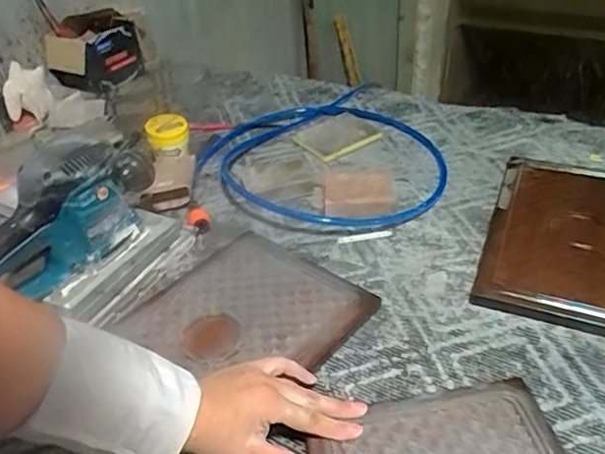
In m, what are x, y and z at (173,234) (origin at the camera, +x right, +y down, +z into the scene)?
(-0.170, 0.010, 0.719)

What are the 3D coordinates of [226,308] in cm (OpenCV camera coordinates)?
(-8.6, 9.1, 61.5)

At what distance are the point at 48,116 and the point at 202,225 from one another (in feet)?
1.704

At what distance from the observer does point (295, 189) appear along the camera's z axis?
0.794 meters

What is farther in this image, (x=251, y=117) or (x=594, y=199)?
(x=251, y=117)

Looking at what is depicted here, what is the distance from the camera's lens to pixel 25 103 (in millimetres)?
1072

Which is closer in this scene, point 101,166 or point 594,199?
point 101,166

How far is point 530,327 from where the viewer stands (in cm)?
59.5

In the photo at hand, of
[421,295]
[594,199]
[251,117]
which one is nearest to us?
[421,295]

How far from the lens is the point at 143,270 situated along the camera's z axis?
691 mm

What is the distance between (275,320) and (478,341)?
218 millimetres

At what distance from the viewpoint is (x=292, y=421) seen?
463mm

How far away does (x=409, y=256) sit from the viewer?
2.308ft

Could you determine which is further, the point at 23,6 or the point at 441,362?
the point at 23,6

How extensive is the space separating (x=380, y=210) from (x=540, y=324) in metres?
0.258

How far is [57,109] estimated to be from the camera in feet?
3.512

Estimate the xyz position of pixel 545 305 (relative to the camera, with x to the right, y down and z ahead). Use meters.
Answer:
(0.262, 0.084, 0.594)

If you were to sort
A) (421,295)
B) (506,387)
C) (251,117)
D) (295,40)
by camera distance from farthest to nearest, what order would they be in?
(295,40)
(251,117)
(421,295)
(506,387)

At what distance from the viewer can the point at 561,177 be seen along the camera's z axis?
811 mm

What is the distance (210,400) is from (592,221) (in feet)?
1.765

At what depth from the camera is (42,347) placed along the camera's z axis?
37.2 cm

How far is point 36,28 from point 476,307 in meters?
1.069

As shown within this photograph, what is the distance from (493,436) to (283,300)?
0.838ft
